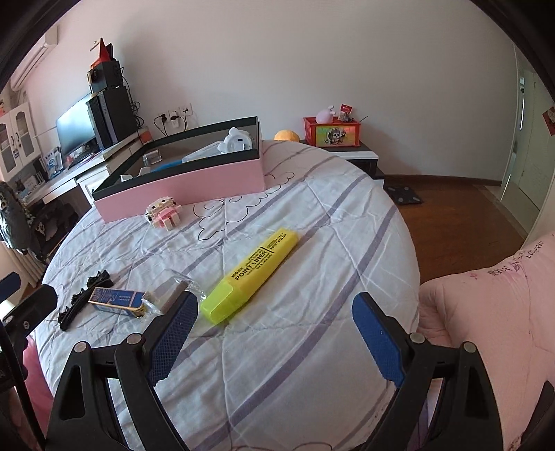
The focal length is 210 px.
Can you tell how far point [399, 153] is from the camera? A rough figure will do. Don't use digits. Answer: one hundred forty-four centimetres
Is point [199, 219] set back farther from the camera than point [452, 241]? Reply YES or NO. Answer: NO
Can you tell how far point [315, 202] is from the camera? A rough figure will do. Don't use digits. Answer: twenty-four centimetres
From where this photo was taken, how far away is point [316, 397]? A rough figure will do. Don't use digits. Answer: ten centimetres
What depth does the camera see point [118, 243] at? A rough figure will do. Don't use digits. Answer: twenty-three centimetres
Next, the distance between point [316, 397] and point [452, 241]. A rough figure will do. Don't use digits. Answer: one hundred forty-nine centimetres
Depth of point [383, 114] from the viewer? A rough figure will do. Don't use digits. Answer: one hundred twenty-three centimetres
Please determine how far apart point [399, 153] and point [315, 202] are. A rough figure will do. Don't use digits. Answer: one hundred sixty-eight centimetres
